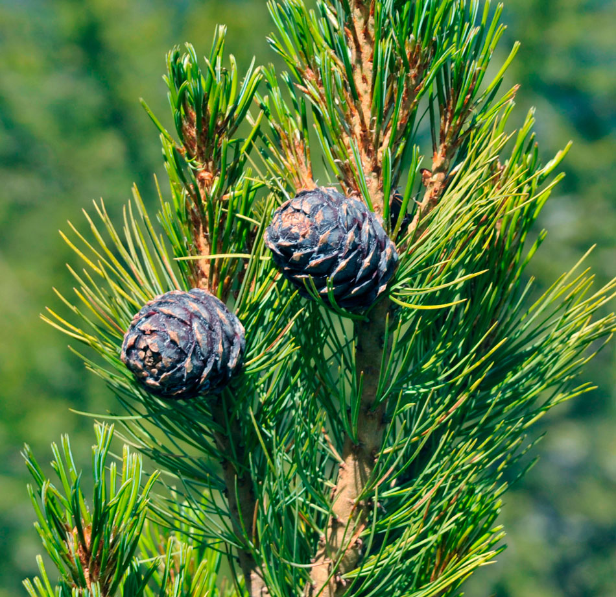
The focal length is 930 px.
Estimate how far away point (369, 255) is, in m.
0.442
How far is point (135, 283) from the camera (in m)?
0.556
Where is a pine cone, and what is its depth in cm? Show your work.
Pixel: (332, 246)
Endpoints: (277, 210), (386, 283)
Span in the image = √((386 - 277)² + (283 - 210)²) = 131 px
Actual span ≈ 6.2 cm
Distance = focal length × actual span / span in the image = 930 × 6.2 / 131 = 44.0 cm
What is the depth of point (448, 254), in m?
0.501
